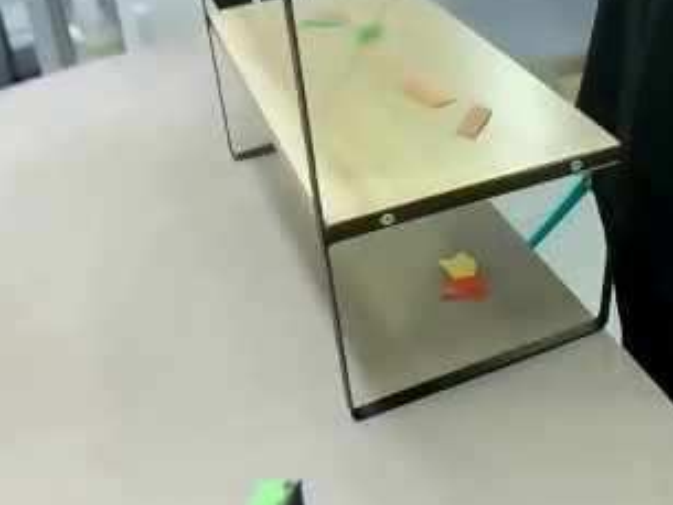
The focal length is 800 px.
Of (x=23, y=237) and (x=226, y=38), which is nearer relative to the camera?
(x=226, y=38)

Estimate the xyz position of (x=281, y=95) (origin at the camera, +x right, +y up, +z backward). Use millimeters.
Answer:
(-44, 118, -595)

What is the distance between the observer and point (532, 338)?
0.589 meters

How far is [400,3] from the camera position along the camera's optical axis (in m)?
0.727

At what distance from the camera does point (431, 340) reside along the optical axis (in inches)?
23.69

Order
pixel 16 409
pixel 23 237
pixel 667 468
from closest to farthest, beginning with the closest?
1. pixel 667 468
2. pixel 16 409
3. pixel 23 237

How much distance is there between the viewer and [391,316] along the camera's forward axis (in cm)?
62.9

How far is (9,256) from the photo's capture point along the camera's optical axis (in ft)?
2.527

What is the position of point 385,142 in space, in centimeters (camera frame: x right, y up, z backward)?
(3.1, 7.3, -52.3)

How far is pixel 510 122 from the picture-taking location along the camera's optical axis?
1.730ft

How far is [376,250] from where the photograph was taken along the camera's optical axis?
70.1 centimetres

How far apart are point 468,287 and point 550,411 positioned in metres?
0.147

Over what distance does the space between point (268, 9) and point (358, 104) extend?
0.245 meters

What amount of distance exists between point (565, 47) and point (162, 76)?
220.7 centimetres

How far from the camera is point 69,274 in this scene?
2.398 ft

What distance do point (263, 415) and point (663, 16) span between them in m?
0.452

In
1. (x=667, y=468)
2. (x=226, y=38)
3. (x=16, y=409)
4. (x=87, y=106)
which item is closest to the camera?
(x=667, y=468)

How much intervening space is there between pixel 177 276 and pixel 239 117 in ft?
0.939

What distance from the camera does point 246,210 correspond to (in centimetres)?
77.7

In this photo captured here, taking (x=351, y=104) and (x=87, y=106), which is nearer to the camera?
(x=351, y=104)

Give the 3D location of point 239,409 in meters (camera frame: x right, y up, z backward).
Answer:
(-0.073, -0.113, -0.572)

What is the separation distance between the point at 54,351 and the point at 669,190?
0.559 meters

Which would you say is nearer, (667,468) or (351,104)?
(667,468)
